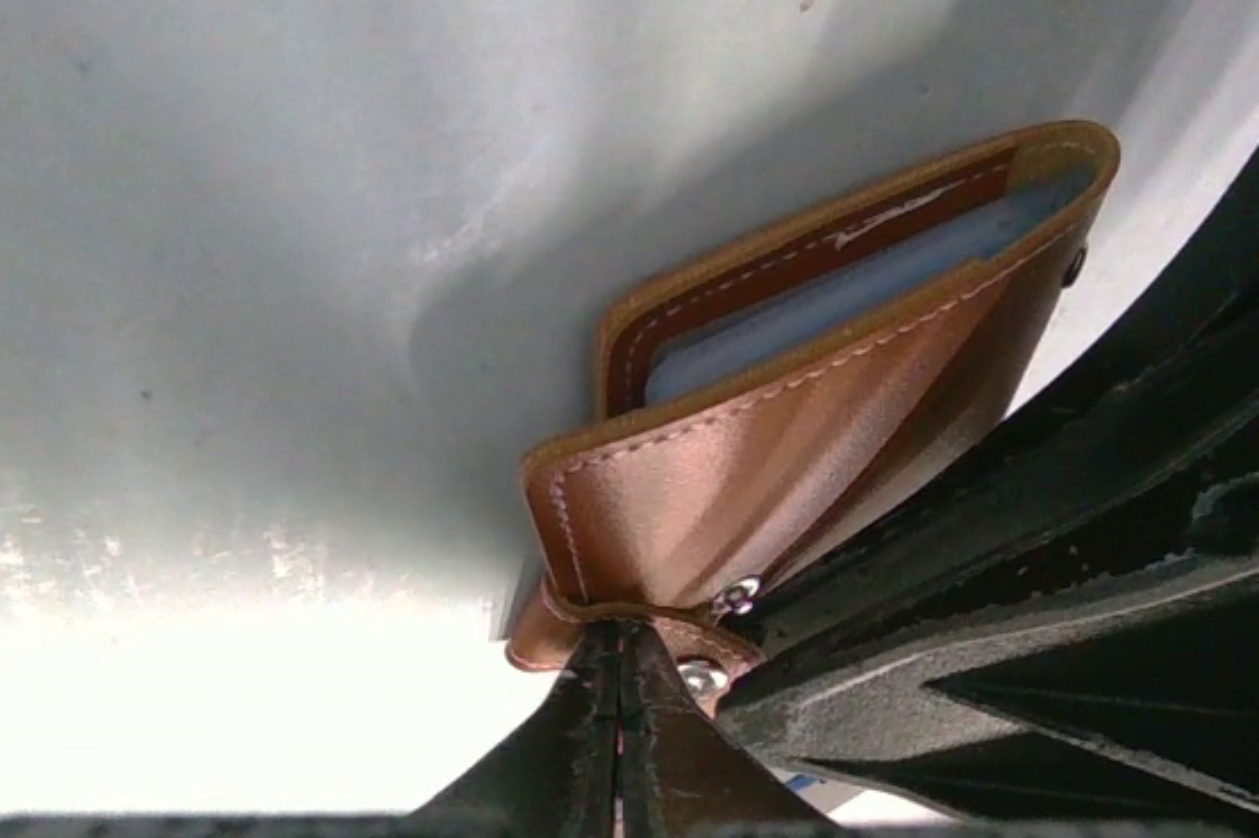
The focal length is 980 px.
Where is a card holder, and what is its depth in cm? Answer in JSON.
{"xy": [810, 423], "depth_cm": 12.1}
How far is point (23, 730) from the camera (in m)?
0.104
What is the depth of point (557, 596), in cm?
13.3
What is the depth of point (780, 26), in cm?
9.3
